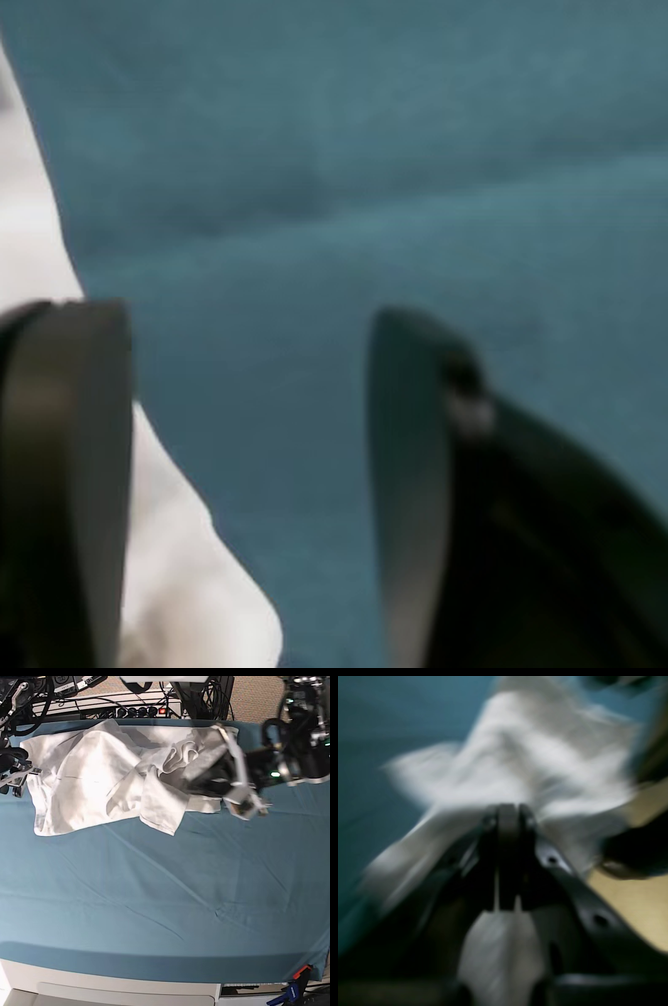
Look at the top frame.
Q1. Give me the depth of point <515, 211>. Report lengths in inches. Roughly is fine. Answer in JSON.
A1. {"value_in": 7}

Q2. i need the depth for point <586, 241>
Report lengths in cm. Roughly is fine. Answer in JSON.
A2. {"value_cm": 18}

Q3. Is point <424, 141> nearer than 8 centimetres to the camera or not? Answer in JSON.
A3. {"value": false}

